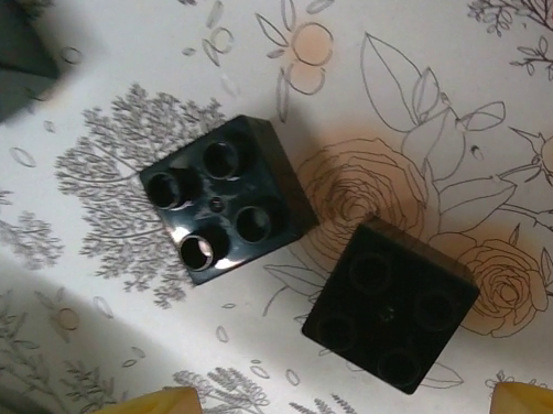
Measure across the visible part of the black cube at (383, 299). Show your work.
Physical size ~ 3.0 cm
Edge pixels: (334, 271), (449, 338)
Apparent size = sqrt((449 - 334)**2 + (338 - 271)**2) = 133 px
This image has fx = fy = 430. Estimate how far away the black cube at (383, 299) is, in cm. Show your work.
Depth = focal length * physical size / apparent size = 430 * 3.0 / 133 = 9.7 cm
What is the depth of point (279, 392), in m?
0.131
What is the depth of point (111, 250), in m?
0.131
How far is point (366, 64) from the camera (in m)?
0.108
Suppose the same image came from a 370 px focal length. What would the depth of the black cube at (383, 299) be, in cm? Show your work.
Depth = focal length * physical size / apparent size = 370 * 3.0 / 133 = 8.3 cm
